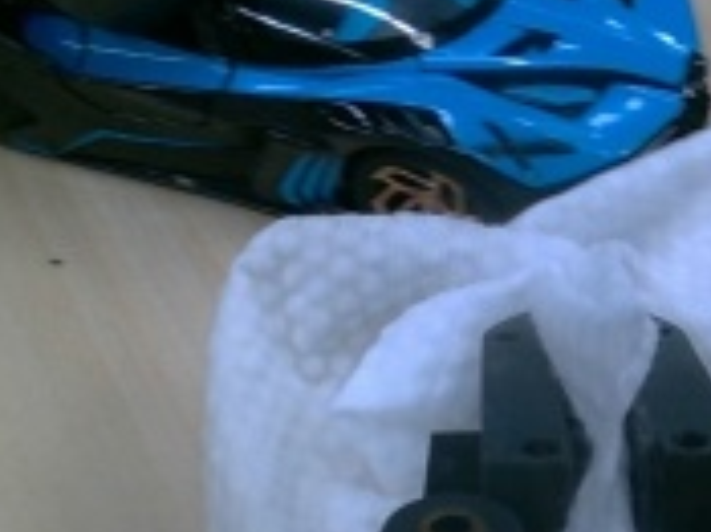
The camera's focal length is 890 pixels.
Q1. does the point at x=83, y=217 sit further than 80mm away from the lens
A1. yes

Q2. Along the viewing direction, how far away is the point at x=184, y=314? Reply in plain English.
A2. Along the camera's viewing axis, the point at x=184, y=314 is 135mm out.

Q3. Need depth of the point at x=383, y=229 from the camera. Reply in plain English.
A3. By my estimate, the point at x=383, y=229 is 96mm from the camera.

